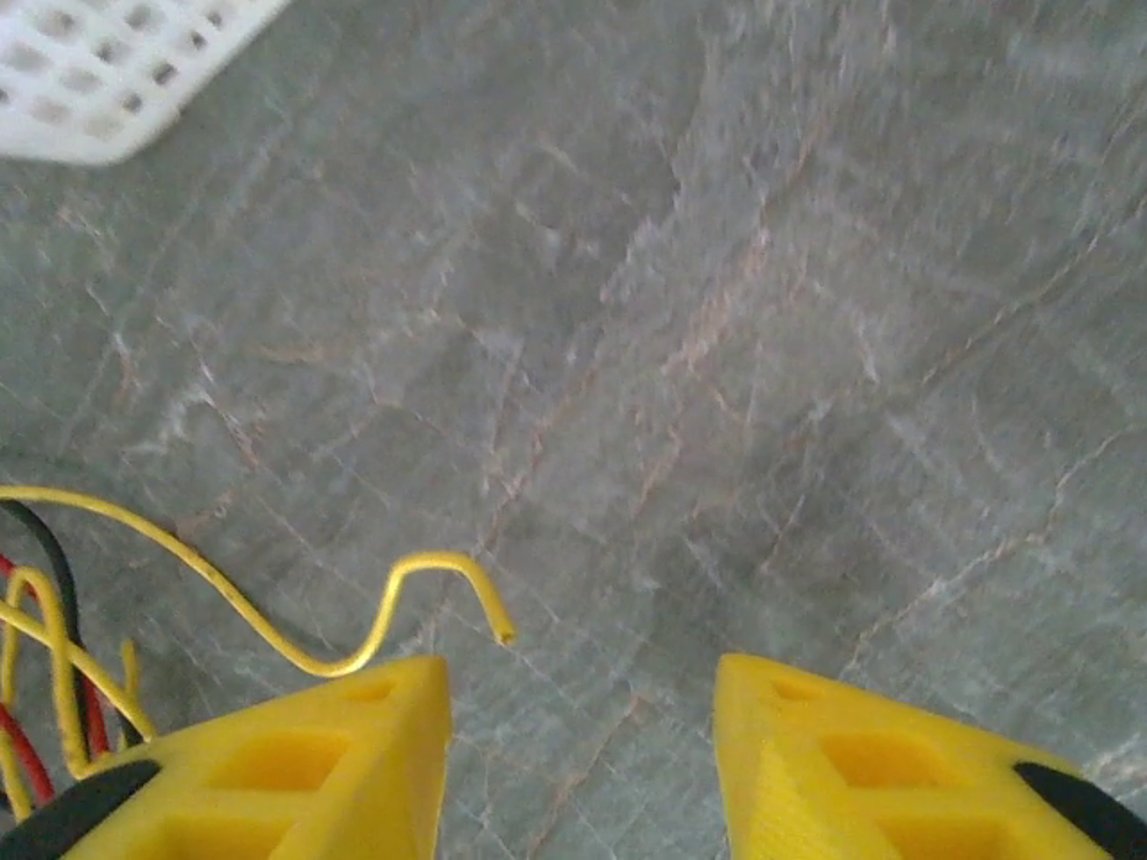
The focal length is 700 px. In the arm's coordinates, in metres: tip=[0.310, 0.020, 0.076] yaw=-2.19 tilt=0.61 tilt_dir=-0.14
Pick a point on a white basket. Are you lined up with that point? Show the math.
White basket: at (97, 72)
Spot straight below the gripper: (667, 611)
Gap right in the picture ≈ -0.120 m
Gap up in the picture ≈ 0.120 m
Picture right, in the arm's axes = (cos(yaw), sin(yaw)) = (cos(-2.19), sin(-2.19)) = (-0.580, -0.814)
Picture up, in the arm's axes = (-sin(yaw), cos(yaw)) = (0.814, -0.580)
Move = gap right · picture right + gap up · picture up = -0.120 · (-0.580, -0.814) + 0.120 · (0.814, -0.580) = (0.167, 0.028) m
New position = tip + move = (0.310, 0.020) + (0.167, 0.028) = (0.477, 0.048) m
Length of the move = √(0.167² + 0.028²) = 0.169 m
Lined up (within 0.02 m)? 0.169 ≥ 0.02, so no
